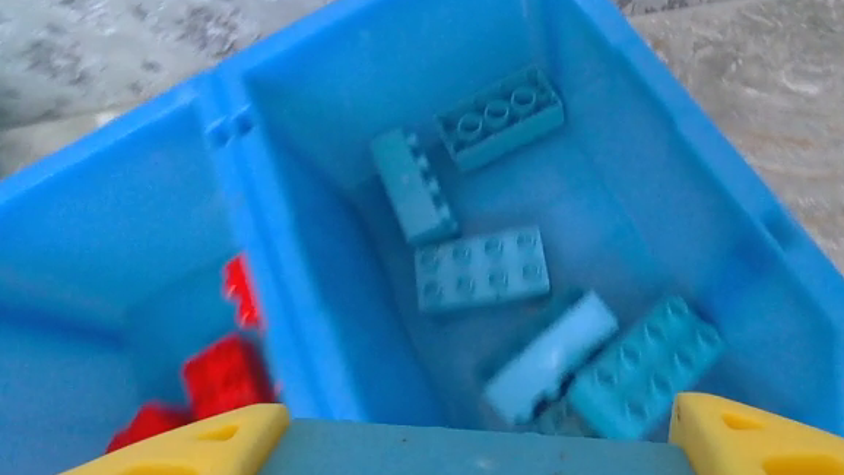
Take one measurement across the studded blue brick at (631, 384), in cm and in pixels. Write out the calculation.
Physical span ≈ 6.6 cm
Edges: (590, 423), (701, 320)
Span in pixels = √((701 - 590)² + (423 - 320)²) = 151 px
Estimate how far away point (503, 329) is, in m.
0.282
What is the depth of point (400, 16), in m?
0.249
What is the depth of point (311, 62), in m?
0.248
